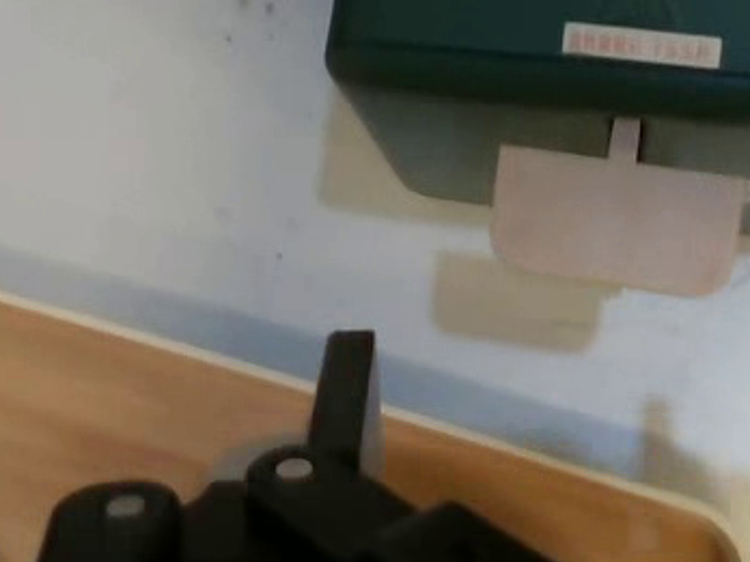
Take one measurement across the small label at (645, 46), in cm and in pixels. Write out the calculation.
Real size ≈ 3.1 cm
Edges: (563, 38), (721, 54)
Size in pixels = √((721 − 563)² + (54 − 38)²) = 159 px
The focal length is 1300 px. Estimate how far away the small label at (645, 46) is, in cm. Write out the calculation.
Distance = focal length × real size / size in pixels = 1300 × 3.1 / 159 = 25.3 cm
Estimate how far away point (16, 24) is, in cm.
45.2
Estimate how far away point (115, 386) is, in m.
0.41
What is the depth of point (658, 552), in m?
0.38
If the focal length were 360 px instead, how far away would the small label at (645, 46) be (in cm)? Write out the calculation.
Distance = focal length × real size / size in pixels = 360 × 3.1 / 159 = 7.0 cm
